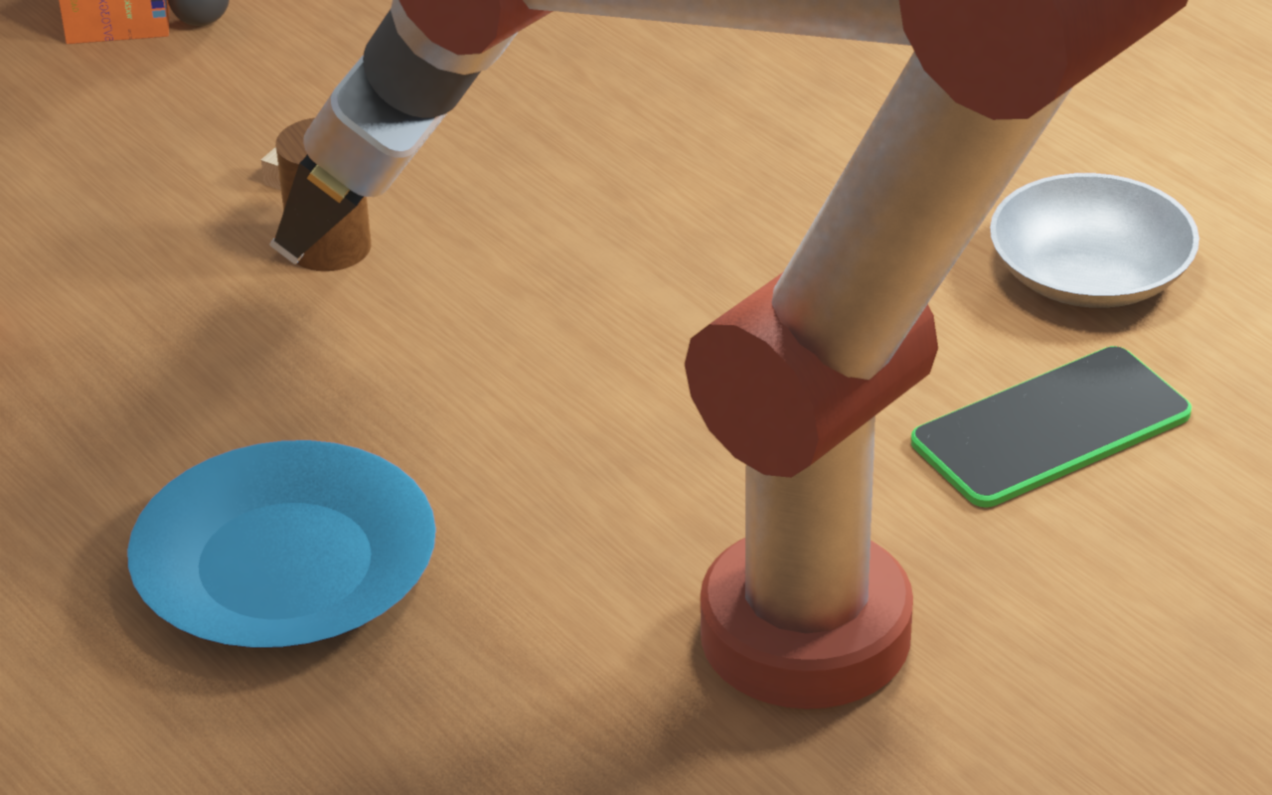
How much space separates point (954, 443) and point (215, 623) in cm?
42.2

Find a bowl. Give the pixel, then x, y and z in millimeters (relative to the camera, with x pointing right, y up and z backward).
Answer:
(1094, 238), at (280, 97, -1776)

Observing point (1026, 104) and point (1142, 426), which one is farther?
point (1142, 426)

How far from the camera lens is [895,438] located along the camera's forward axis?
1.640m

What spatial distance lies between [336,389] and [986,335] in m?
0.382

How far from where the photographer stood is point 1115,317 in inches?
67.78

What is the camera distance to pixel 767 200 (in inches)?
71.71

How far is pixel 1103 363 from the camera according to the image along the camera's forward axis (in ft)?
5.497

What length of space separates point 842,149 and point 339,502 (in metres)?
0.451

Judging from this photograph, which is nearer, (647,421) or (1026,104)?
(1026,104)

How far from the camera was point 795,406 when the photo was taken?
1350 millimetres

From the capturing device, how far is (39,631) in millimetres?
1534

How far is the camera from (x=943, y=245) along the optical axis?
1.273 meters

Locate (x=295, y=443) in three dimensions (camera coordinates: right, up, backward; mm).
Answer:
(-190, -26, -1619)

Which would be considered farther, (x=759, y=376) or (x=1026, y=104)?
(x=759, y=376)

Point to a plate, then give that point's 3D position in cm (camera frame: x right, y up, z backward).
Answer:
(281, 544), at (-19.2, -8.0, -157.7)

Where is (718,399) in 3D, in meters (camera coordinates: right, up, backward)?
(0.040, -0.001, -1.389)

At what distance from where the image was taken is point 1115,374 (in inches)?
65.65

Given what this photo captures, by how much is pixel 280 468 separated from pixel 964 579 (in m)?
0.382
